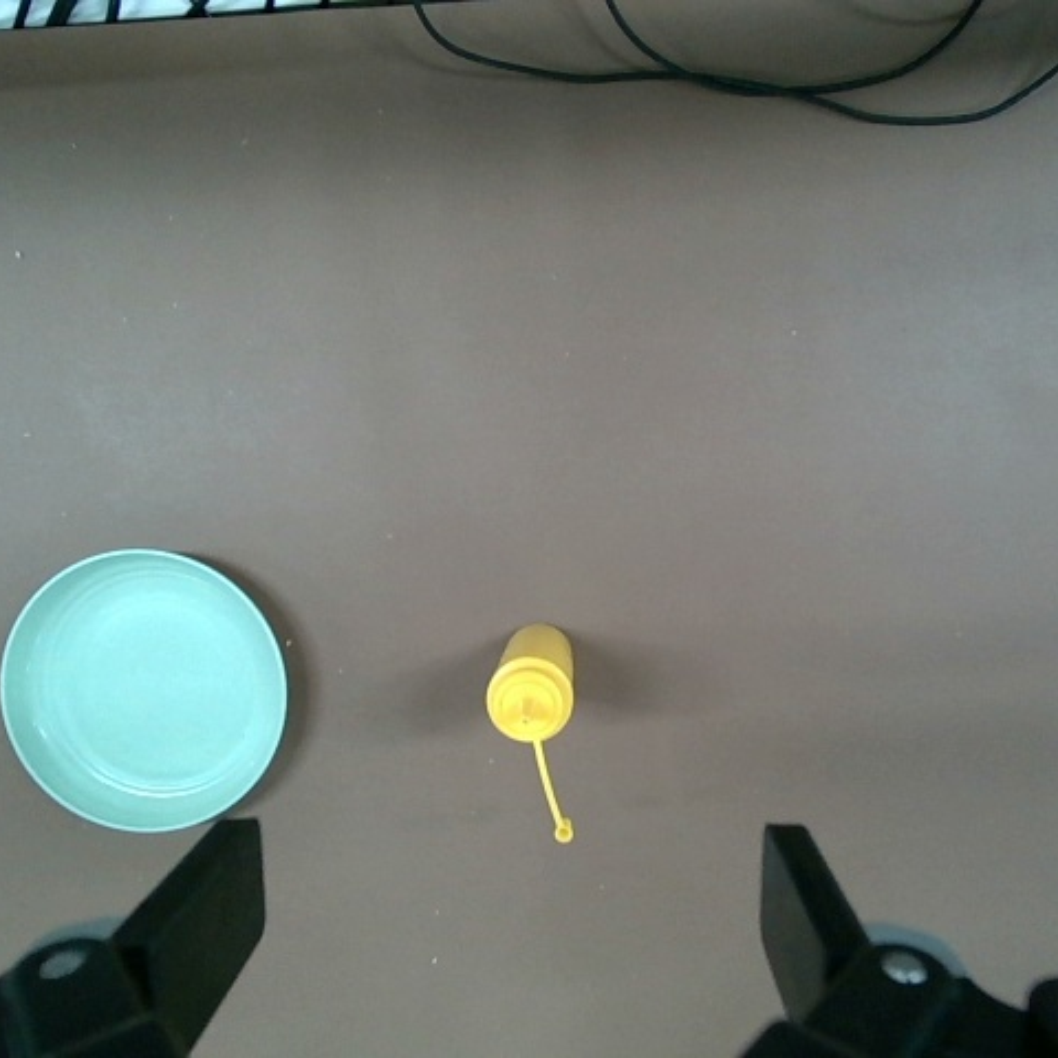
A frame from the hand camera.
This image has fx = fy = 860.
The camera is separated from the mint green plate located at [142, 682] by 23.8 in.
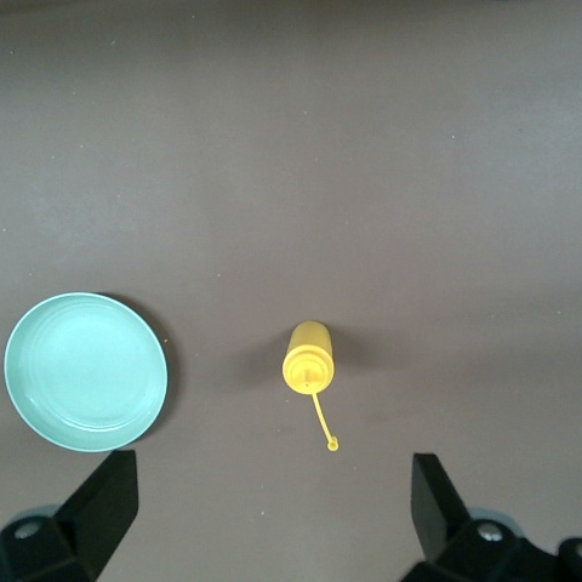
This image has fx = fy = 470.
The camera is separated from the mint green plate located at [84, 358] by 22.7 in.
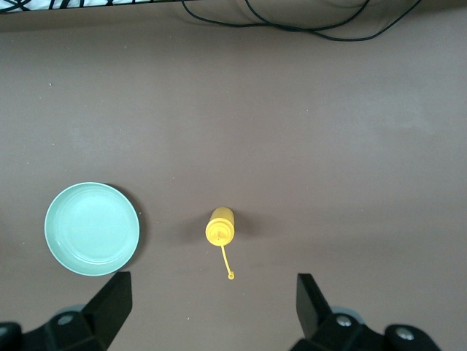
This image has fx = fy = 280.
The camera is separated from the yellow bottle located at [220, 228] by 18.0 in.
